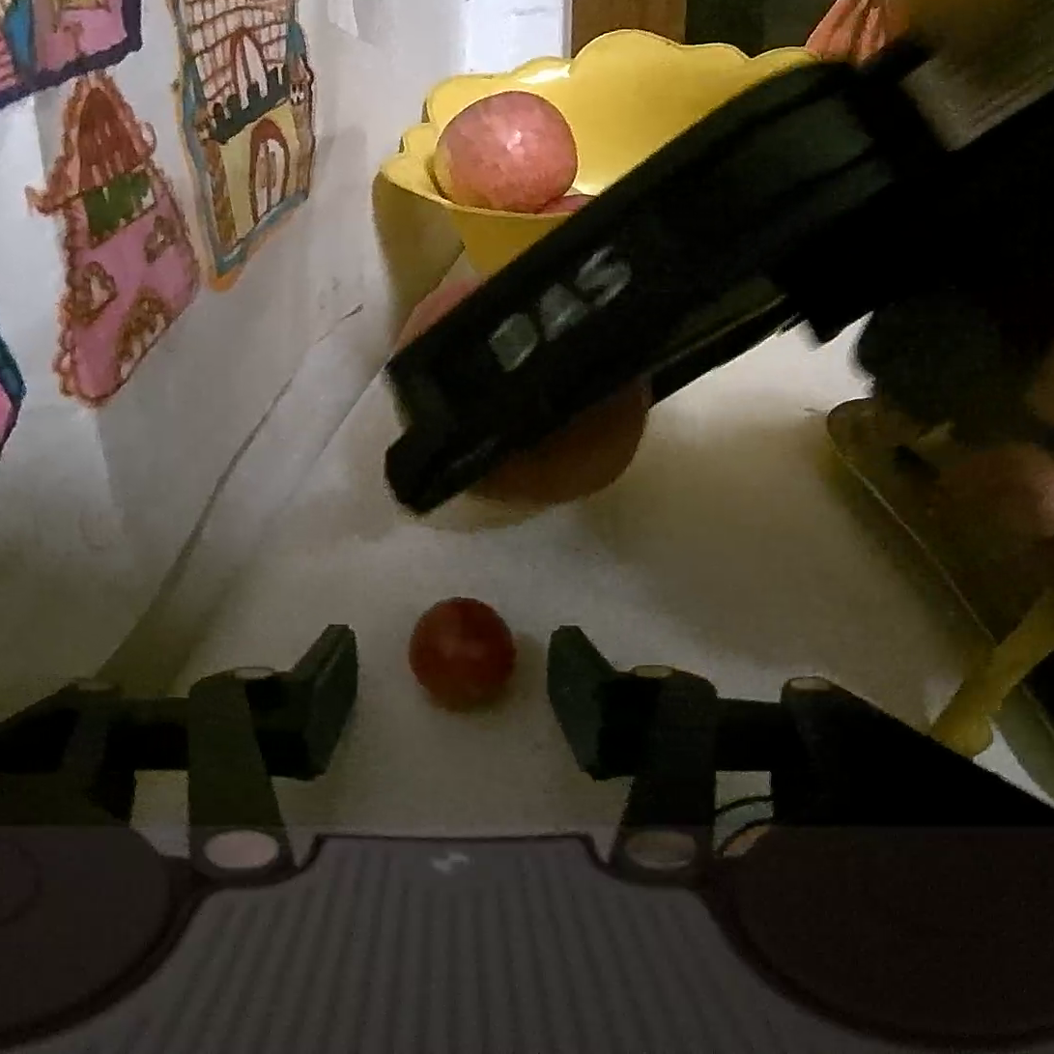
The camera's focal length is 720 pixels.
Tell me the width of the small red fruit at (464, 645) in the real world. approx. 2.6 centimeters
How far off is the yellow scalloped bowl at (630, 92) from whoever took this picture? approx. 35.7 centimeters
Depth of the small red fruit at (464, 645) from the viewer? approx. 15.8 centimeters
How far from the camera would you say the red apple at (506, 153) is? approx. 27.8 centimeters
